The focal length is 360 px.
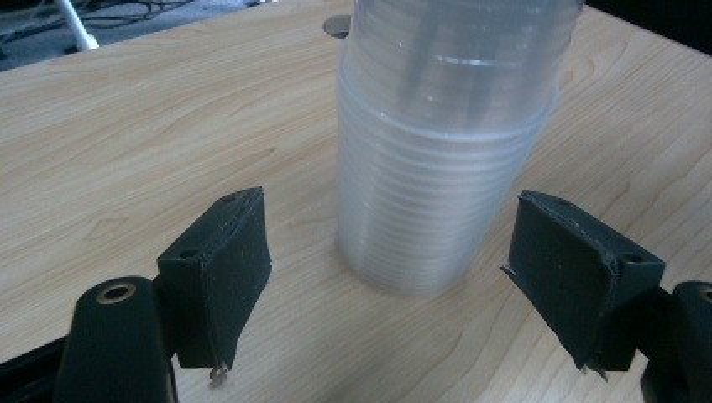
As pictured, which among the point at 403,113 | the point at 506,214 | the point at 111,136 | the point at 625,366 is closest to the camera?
the point at 625,366

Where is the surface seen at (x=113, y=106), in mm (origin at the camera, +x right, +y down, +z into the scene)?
(-170, -67, 254)

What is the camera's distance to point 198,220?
8.2 centimetres

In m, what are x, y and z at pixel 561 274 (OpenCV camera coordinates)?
(0.047, 0.017, 0.081)

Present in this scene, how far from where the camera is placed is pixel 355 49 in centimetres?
10.1

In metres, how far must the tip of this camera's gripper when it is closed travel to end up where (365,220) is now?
0.03

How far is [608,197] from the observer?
220 mm

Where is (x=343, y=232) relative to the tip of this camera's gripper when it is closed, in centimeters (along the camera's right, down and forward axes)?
(-1.6, 0.7, 5.0)

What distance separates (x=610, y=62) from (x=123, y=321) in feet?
1.32

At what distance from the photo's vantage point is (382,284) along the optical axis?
16.9 cm

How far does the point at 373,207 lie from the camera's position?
0.13 meters

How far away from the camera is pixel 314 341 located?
0.16 m

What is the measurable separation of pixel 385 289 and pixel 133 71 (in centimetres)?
25.9

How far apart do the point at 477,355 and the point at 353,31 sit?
0.455 feet

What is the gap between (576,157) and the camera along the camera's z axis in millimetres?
241

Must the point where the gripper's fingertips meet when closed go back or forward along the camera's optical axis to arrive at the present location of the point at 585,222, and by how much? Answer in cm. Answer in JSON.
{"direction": "back", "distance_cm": 3.1}

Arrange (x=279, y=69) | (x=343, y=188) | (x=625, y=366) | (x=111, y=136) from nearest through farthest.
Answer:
(x=625, y=366) < (x=343, y=188) < (x=111, y=136) < (x=279, y=69)

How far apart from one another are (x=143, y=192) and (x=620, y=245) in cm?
22.0

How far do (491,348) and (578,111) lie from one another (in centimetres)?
20.7

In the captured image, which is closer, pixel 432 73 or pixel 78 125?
pixel 432 73

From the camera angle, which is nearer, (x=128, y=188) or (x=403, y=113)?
(x=403, y=113)

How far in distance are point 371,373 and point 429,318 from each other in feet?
0.12

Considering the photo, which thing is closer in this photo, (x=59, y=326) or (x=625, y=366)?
(x=625, y=366)

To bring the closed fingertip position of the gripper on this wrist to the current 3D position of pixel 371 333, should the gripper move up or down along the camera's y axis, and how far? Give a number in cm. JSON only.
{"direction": "down", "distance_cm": 5.2}

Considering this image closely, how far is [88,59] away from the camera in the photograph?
289 mm

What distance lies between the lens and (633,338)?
0.231 feet

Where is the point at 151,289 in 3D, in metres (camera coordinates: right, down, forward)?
(-0.036, 0.016, 0.064)
